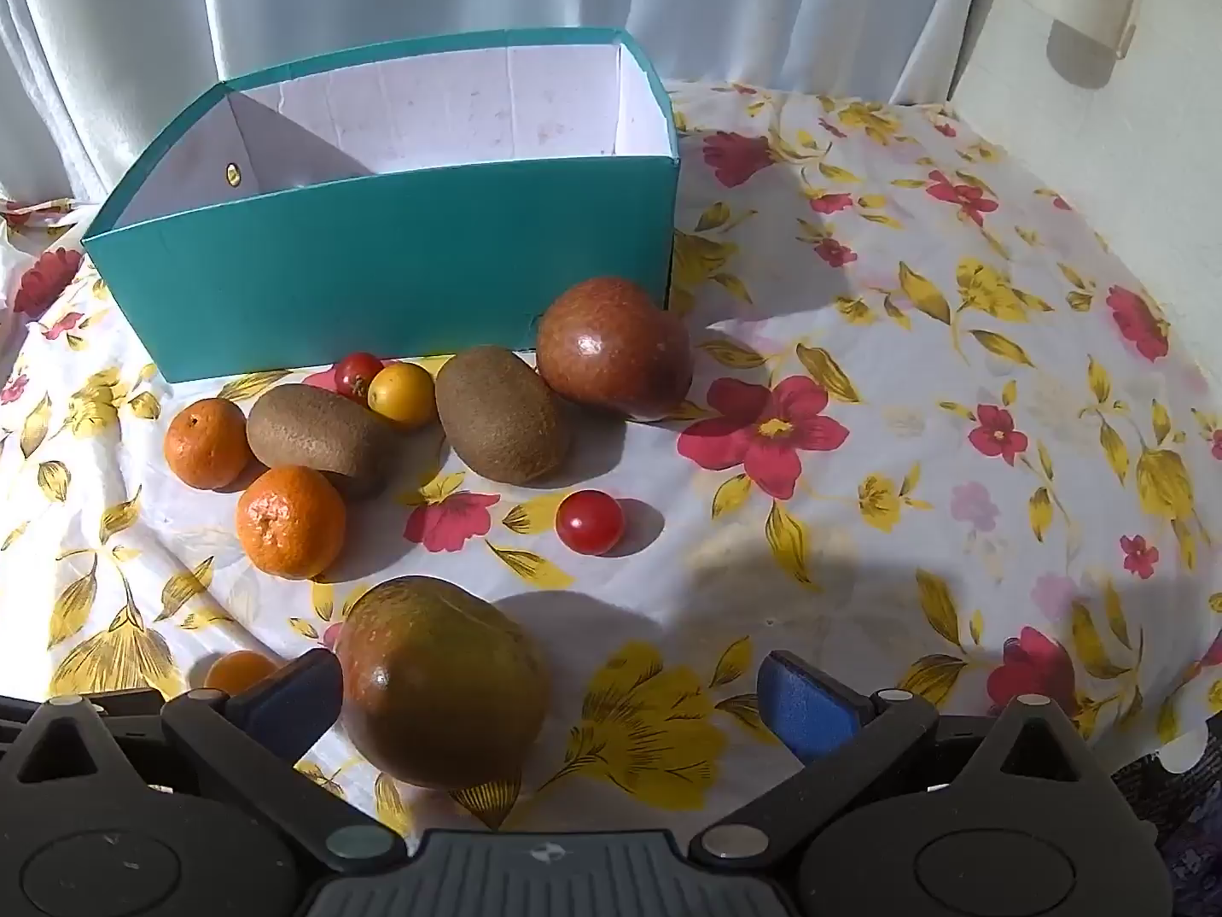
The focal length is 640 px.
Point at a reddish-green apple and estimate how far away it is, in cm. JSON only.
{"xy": [446, 679], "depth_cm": 17.0}
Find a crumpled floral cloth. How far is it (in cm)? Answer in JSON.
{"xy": [922, 353], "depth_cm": 31.2}
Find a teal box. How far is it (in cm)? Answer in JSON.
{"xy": [386, 267], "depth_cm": 26.4}
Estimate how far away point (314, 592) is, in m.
0.250
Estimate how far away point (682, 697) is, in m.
0.223
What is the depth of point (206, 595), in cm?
24.9
